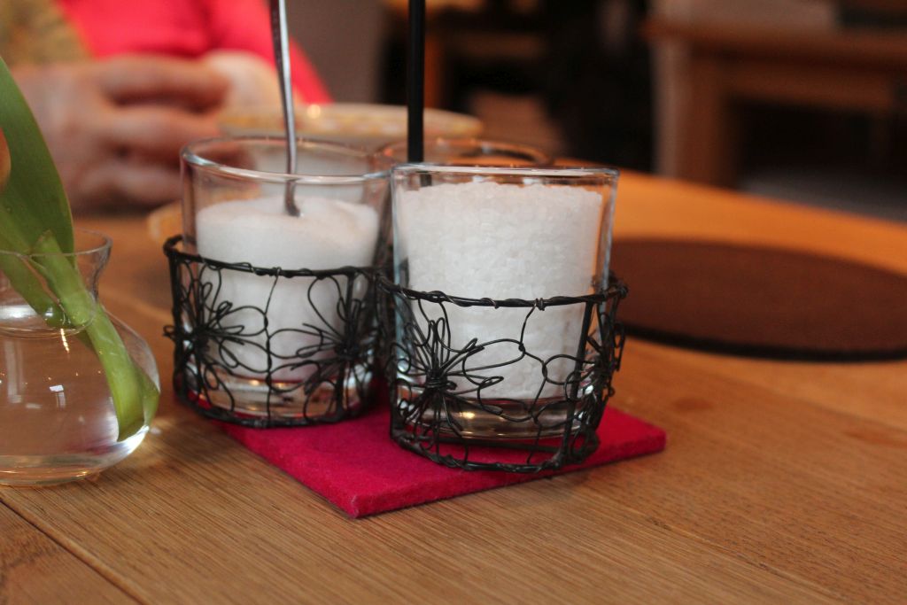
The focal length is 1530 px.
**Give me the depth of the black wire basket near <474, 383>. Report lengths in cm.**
39.7

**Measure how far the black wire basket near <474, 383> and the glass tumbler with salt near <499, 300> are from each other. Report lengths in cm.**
2.4

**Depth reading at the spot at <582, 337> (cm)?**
40.8

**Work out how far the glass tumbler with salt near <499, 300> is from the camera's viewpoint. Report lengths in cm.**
38.9

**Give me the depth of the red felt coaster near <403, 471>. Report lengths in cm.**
40.5

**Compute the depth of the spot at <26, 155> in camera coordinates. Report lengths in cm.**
38.0

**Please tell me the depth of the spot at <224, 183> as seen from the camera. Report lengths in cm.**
42.4

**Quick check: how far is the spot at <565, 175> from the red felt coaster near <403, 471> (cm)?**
8.9

